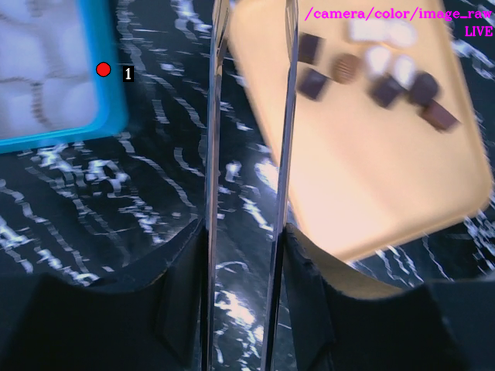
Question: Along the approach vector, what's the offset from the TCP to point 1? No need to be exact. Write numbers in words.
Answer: One hundred eighty-six millimetres.

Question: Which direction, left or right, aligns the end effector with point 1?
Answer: Left.

